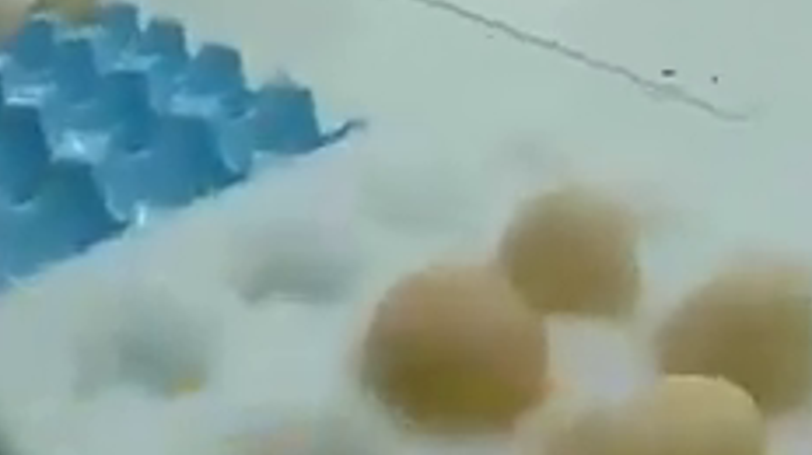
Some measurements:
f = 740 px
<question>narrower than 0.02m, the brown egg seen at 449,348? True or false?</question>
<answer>False.</answer>
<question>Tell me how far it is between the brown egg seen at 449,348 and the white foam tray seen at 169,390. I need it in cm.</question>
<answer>6.3cm.</answer>
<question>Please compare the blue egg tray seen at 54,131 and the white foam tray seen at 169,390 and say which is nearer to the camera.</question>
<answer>The white foam tray.</answer>
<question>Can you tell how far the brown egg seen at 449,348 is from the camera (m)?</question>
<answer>0.152m.</answer>
